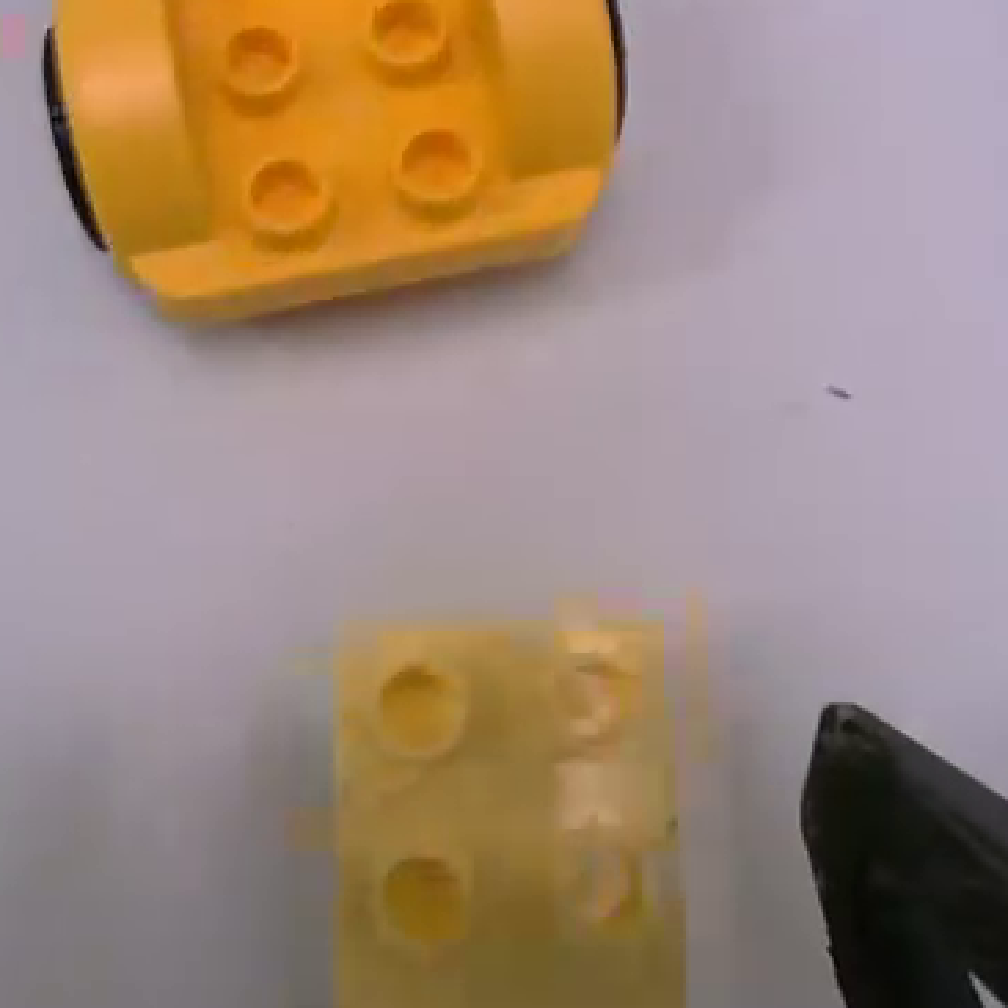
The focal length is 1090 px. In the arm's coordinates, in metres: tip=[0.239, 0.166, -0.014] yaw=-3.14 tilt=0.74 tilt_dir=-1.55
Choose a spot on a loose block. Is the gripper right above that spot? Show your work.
Loose block: at (510, 824)
Spot straight below the gripper: (388, 773)
Offset right in the image ≈ 0.011 m
Offset up in the image ≈ -0.005 m
Image right, in the arm's axes = (cos(yaw), sin(yaw)) = (cos(-3.14), sin(-3.14)) = (-1.000, -0.002)
Image up, in the arm's axes = (-sin(yaw), cos(yaw)) = (0.002, -1.000)
Move = offset right × image right + offset up × image up = 0.011 × (-1.000, -0.002) + (-0.005) × (0.002, -1.000) = (-0.011, 0.005) m
Goal = tip + move = (0.239, 0.166) + (-0.011, 0.005) = (0.228, 0.171) m
Distance to move = √((-0.011)² + 0.005²) = 0.012 m
Lined up (within 0.02 m)? 0.012 < 0.02, so yes
